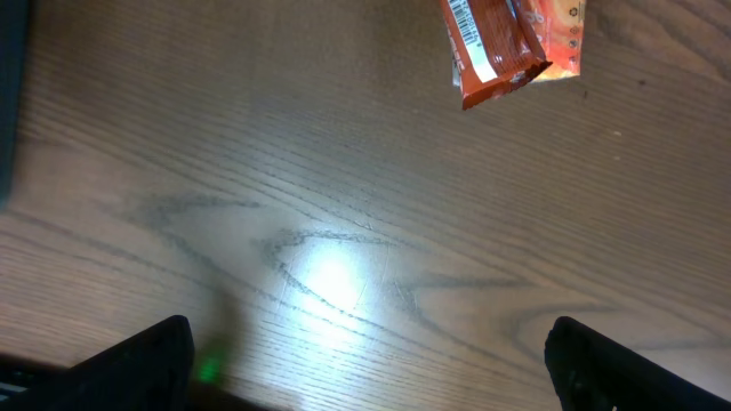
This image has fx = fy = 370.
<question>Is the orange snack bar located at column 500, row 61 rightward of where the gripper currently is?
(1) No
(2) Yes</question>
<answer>(2)</answer>
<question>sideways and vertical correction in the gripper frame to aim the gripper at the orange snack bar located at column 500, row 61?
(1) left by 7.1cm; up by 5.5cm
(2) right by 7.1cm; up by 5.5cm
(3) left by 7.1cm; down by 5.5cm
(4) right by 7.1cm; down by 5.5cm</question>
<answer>(2)</answer>
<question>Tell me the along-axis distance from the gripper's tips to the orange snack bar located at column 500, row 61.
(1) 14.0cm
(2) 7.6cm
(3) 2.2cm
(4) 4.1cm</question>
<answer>(1)</answer>
